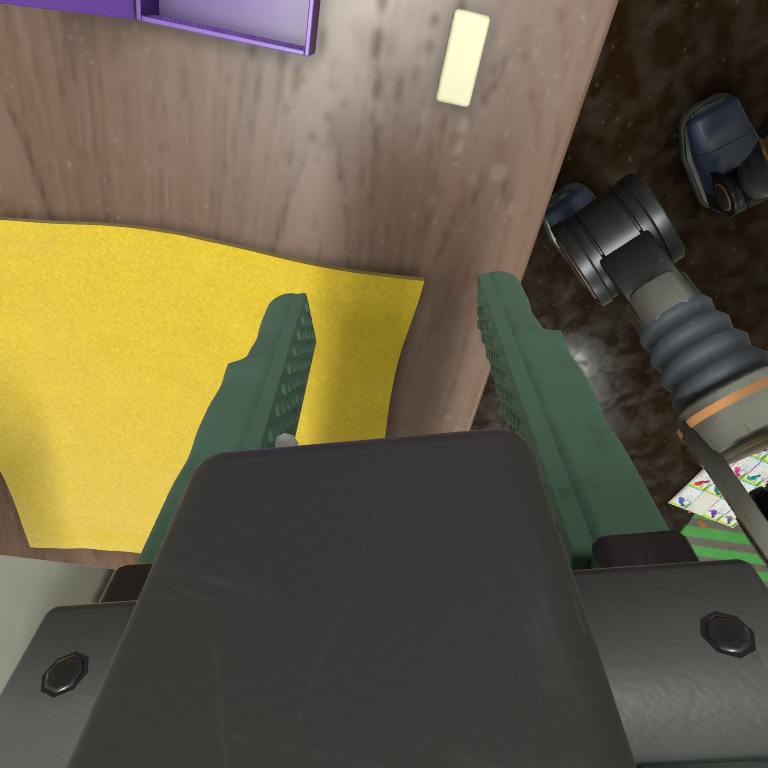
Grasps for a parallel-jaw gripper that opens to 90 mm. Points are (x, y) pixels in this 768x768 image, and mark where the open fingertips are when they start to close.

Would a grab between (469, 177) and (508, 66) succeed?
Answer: No

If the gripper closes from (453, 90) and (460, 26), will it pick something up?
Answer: No

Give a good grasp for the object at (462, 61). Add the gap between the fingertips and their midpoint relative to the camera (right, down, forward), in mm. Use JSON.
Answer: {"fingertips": [[418, 50], [502, 67]], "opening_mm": 39, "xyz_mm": [34, -146, 253]}

